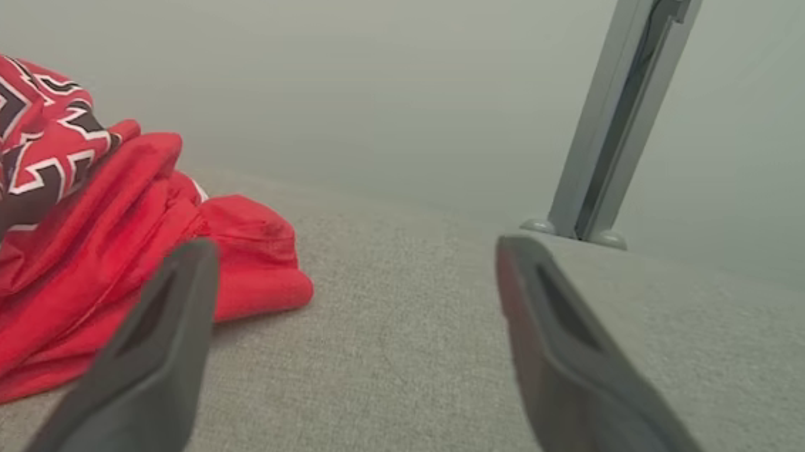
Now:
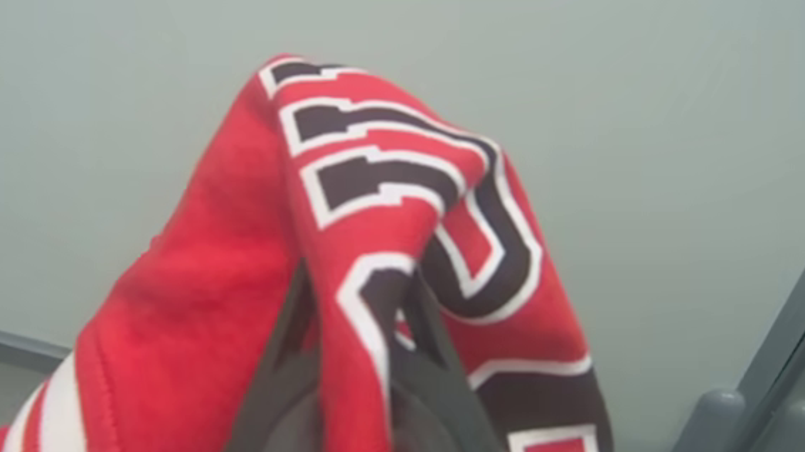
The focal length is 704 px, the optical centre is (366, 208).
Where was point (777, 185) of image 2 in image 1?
[556, 18]
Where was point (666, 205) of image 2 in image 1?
[471, 39]
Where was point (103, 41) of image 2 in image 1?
out of view
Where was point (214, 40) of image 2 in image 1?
out of view
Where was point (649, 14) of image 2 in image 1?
out of view
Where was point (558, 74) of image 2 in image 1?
out of view
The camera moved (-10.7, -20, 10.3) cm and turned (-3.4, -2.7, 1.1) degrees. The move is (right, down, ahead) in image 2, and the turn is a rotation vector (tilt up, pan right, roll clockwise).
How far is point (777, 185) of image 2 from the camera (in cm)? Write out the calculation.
Same point in image 1: (556, 18)
Lens distortion: small
Corrected for the turn = (556, 18) rotated by (3.4, 2.7, -1.1) degrees = (592, -35)
Disparity in y = -35 − 185 = -220 px
Pixels from centre = -35 − 208 = -243 px
Depth = (focal length × move down − pixels from centre × move ahead) / disparity = (704 × (-20) − (-243) × 10.3) / (-220) = (-14080 − (-2502.9)) / (-220) = -11577.1 / (-220) = 52.6 cm
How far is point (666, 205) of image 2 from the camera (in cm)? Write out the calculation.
Same point in image 1: (471, 39)
Lens distortion: small
Corrected for the turn = (471, 39) rotated by (3.4, 2.7, -1.1) degrees = (503, -10)
Disparity in y = -10 − 205 = -215 px
Pixels from centre = -10 − 208 = -218 px
Depth = (focal length × move down − pixels from centre × move ahead) / disparity = (704 × (-20) − (-218) × 10.3) / (-215) = (-14080 − (-2245.4)) / (-215) = -11834.6 / (-215) = 55.0 cm
